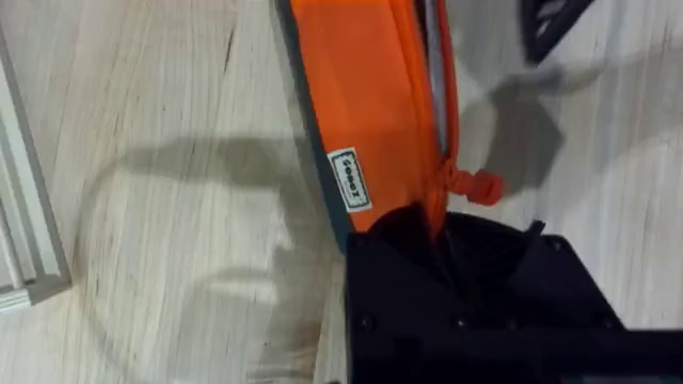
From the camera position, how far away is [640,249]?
0.314 meters

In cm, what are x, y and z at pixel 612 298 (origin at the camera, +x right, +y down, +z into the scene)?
(21.8, 8.1, 30.9)

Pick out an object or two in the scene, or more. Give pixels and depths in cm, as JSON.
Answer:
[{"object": "bag", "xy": [372, 117], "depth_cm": 19.5}]

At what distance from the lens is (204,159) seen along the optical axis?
0.851 ft

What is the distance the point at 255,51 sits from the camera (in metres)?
0.265

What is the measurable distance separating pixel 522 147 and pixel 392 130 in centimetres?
15.6

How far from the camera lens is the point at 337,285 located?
27.3 centimetres

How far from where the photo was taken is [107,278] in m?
0.249

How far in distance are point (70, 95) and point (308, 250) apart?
0.183 metres

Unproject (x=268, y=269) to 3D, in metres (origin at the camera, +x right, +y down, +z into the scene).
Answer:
(-0.048, 0.050, 0.265)

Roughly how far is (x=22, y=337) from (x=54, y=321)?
2.0cm

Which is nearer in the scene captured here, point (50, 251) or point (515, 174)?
point (50, 251)

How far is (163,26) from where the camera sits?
0.840ft

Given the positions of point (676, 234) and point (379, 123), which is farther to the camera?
point (676, 234)

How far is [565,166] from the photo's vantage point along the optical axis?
0.303 metres

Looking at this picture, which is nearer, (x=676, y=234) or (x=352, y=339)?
(x=352, y=339)

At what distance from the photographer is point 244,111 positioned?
0.264 m

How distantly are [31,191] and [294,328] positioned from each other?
18.4cm
